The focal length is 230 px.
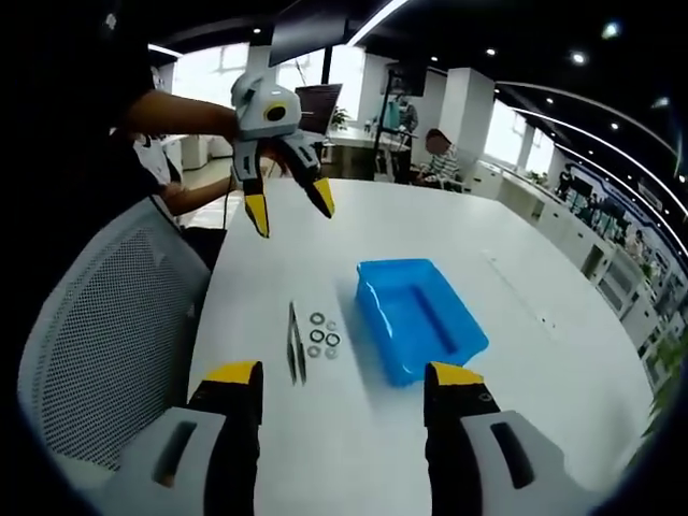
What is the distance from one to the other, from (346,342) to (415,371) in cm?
10.0

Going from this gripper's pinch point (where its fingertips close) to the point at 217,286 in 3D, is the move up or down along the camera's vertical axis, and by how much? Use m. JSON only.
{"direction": "up", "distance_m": 0.027}

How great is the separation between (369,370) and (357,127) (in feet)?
14.494

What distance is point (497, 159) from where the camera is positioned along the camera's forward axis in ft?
12.613

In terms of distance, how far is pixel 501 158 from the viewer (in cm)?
386.3

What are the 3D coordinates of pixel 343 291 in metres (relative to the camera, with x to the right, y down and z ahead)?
(-0.003, 0.042, 0.334)

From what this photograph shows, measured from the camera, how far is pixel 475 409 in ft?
0.198

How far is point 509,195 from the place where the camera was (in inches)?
97.32

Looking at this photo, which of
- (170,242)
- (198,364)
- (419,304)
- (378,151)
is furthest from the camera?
(378,151)

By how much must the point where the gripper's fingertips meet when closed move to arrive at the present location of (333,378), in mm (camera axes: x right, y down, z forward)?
(-17, 63, 98)

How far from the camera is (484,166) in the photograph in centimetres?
268.9

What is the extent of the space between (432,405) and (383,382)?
0.167 metres

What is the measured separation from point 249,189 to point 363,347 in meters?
0.227

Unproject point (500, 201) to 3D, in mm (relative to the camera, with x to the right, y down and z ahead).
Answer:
(2148, -854, 2540)

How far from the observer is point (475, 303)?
0.345 meters

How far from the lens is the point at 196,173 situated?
2.950 meters

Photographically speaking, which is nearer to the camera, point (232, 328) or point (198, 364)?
point (198, 364)

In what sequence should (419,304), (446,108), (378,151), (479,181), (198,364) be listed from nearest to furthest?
(198,364)
(419,304)
(378,151)
(479,181)
(446,108)

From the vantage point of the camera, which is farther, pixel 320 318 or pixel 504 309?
pixel 504 309

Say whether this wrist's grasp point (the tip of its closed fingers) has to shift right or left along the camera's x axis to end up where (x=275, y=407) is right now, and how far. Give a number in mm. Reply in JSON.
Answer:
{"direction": "left", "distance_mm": 73}

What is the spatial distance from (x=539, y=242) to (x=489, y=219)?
0.252 metres

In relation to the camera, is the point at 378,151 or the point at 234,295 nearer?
the point at 234,295

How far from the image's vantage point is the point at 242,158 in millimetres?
229

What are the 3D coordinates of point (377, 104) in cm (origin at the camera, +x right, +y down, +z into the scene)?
(60.9, -298.0, 349.8)

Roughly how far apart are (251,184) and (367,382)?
0.255 metres

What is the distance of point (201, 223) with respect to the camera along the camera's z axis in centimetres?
178.0

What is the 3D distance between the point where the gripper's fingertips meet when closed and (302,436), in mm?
119
